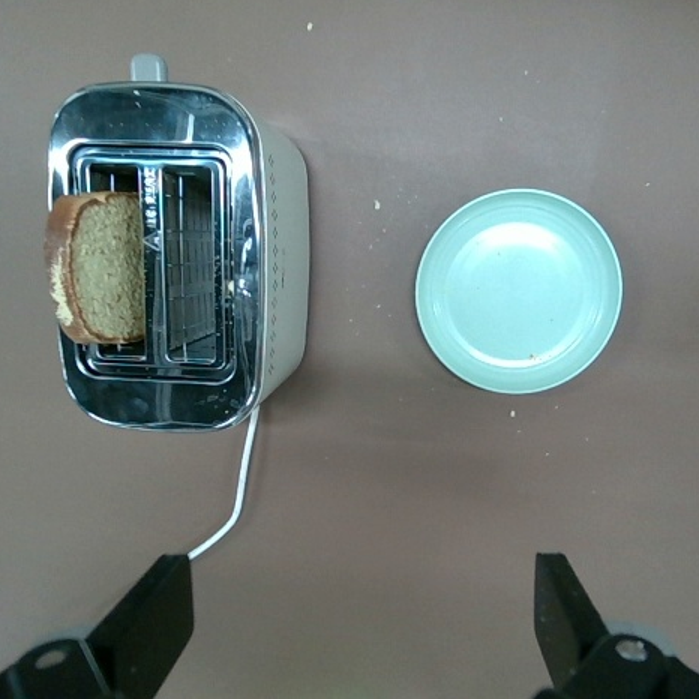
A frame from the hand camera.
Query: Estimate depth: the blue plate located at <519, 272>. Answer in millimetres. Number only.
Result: 574
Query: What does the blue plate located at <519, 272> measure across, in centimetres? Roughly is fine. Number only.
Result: 20
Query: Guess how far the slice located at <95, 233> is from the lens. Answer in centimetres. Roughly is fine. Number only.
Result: 38
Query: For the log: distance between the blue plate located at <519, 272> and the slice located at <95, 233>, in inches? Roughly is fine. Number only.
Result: 15
